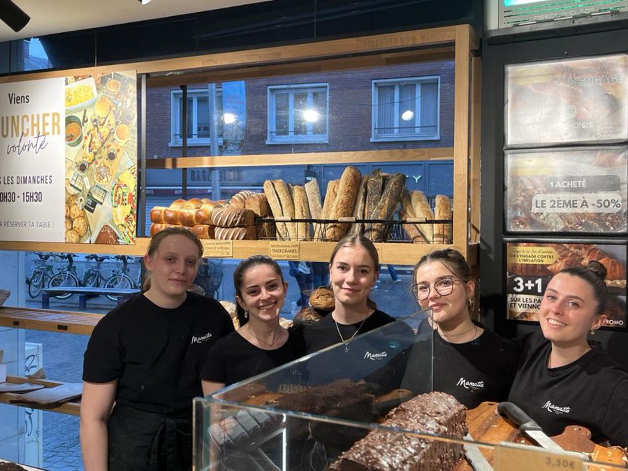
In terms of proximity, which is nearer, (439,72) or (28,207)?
(439,72)

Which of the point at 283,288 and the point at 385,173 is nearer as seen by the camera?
the point at 283,288

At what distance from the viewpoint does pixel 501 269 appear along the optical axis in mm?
2331

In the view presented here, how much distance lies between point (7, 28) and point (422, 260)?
2717 millimetres

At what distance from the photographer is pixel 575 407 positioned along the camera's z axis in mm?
1460

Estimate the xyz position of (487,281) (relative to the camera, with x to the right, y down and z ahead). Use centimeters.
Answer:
(69, 18, 236)

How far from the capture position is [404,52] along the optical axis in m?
2.52

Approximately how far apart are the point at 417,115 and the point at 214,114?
106cm

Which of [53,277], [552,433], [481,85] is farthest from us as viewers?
[53,277]

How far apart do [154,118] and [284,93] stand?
745mm

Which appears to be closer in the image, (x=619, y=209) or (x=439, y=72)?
(x=619, y=209)

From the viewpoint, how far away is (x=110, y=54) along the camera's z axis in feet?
11.0

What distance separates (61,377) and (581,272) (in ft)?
10.3

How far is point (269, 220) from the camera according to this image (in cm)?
264

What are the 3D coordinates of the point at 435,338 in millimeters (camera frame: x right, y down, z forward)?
(357, 303, 1766)

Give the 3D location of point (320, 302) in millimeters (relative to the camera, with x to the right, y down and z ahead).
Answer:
(27, 270, 2460)

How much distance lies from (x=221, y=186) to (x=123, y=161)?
1.52 feet

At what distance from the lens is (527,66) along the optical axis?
2244 mm

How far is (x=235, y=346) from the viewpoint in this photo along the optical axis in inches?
72.1

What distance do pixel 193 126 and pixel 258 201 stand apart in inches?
27.3

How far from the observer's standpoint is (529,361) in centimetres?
168

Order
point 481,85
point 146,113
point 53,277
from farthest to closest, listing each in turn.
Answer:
1. point 53,277
2. point 146,113
3. point 481,85

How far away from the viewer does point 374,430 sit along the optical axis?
28.9 inches
